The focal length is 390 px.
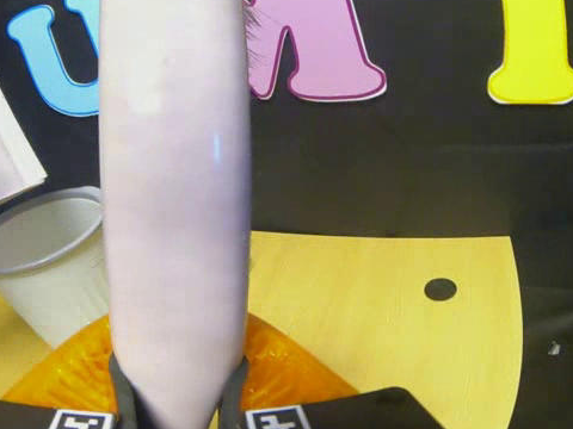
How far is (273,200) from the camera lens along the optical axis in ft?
2.417

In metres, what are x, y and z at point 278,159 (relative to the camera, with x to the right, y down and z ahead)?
(-0.012, -0.110, 0.673)

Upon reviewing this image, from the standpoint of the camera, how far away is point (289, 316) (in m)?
0.572

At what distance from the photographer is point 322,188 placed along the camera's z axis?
69.2 cm

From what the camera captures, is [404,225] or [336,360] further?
[404,225]

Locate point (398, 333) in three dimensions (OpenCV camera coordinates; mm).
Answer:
(168, 192, 510)

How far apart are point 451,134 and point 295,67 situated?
0.920 ft

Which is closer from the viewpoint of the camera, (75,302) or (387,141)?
(75,302)

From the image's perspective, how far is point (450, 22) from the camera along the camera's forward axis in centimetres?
45.6

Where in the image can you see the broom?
(172, 168)

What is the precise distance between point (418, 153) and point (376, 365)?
1.210 ft

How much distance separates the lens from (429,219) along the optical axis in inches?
27.00

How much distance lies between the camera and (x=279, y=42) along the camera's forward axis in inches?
20.80

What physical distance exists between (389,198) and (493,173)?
19.9cm

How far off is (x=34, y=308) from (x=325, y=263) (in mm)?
468

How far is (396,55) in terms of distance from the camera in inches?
20.05

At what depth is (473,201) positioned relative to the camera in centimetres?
63.7

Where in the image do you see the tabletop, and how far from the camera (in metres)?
(357, 310), 0.563 metres

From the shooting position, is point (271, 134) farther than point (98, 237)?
Yes

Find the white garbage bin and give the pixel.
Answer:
(41,265)
